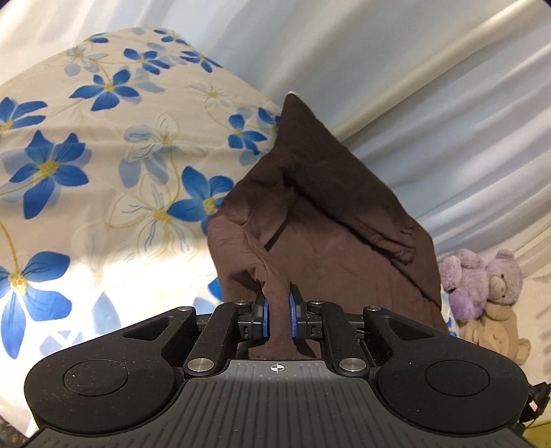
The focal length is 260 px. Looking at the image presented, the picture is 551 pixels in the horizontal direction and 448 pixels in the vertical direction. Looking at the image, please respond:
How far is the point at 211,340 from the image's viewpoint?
0.239 feet

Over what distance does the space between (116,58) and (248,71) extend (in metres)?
0.368

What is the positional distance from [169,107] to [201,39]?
1.222 feet

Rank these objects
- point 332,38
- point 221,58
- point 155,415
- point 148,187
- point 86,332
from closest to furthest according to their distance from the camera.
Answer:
point 155,415
point 86,332
point 148,187
point 332,38
point 221,58

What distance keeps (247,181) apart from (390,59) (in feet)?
1.645

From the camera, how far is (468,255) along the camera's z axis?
70.0cm

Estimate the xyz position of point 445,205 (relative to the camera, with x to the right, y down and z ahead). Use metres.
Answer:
(0.584, -0.081, 0.732)

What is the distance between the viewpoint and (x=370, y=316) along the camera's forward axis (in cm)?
8.8

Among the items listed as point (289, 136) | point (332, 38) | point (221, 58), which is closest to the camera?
point (289, 136)

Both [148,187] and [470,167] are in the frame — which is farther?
[470,167]

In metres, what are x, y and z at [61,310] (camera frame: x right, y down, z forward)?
(-0.175, 0.066, 0.148)

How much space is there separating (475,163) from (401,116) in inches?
11.19

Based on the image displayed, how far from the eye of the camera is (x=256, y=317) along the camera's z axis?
9.8 centimetres

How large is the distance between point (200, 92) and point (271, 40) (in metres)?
0.276

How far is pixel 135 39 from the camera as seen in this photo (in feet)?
1.206

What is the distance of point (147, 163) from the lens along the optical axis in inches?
10.61

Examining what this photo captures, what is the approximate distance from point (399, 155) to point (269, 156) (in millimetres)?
512

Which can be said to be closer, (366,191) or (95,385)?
(95,385)

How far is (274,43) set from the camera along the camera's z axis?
0.517 m

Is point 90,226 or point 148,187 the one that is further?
point 148,187

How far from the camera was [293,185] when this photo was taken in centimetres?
37.1

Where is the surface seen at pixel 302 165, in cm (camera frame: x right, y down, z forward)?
(4.3, -9.6, 37.8)

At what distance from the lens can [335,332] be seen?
0.077 m
